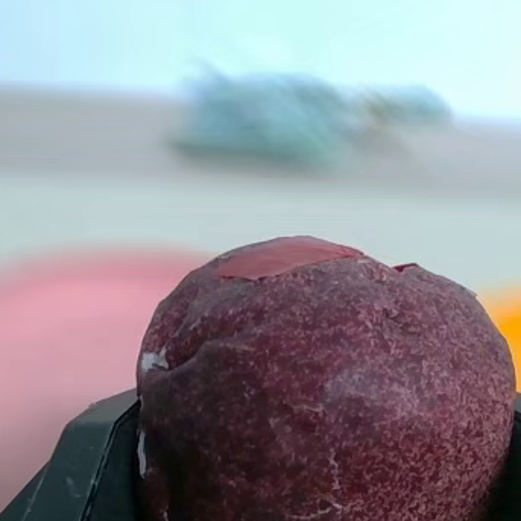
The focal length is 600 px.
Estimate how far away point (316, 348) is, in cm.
7.0
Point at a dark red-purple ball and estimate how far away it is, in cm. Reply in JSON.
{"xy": [327, 389], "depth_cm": 6.9}
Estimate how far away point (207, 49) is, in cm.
48.8
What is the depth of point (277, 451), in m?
0.068
